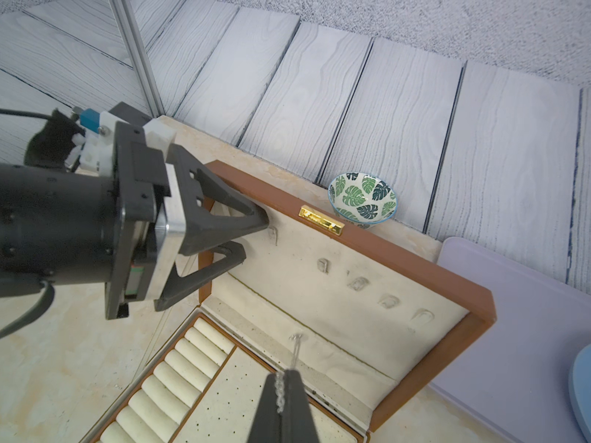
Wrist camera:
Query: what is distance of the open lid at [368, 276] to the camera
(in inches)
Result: About 7.2 inches from the camera.
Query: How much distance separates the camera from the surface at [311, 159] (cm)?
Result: It's 52.9 centimetres away.
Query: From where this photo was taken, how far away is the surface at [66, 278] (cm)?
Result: 11.3 centimetres or so.
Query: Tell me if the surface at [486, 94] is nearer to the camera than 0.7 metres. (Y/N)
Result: Y
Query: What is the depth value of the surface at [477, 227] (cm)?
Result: It's about 43.8 centimetres away.
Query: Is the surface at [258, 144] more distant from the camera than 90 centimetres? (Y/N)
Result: N
